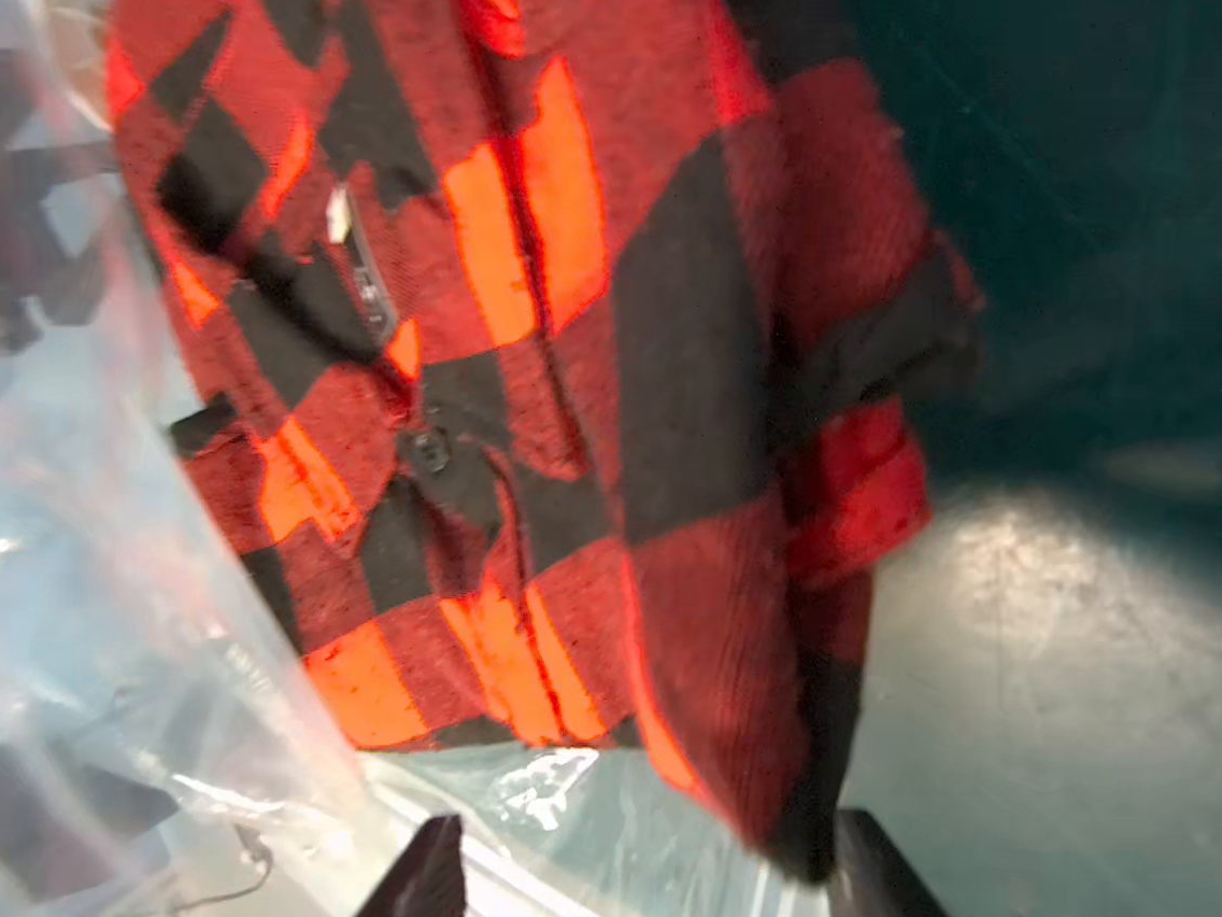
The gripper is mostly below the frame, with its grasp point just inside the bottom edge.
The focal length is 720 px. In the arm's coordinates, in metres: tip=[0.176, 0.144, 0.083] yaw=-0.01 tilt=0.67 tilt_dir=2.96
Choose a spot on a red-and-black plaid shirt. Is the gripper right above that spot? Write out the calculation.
Red-and-black plaid shirt: pixel (546, 352)
Spot straight below the gripper: (858, 620)
Gap right in the image ≈ -0.058 m
Gap up in the image ≈ 0.050 m
Image right, in the arm's axes = (cos(yaw), sin(yaw)) = (cos(-0.01), sin(-0.01)) = (1.000, -0.010)
Image up, in the arm's axes = (-sin(yaw), cos(yaw)) = (0.010, 1.000)
Move = gap right × image right + gap up × image up = -0.058 × (1.000, -0.010) + 0.050 × (0.010, 1.000) = (-0.058, 0.051) m
New position = tip + move = (0.176, 0.144) + (-0.058, 0.051) = (0.118, 0.195) m
Distance to move = √((-0.058)² + 0.051²) = 0.077 m
Lined up (within 0.02 m)? 0.077 ≥ 0.02, so no
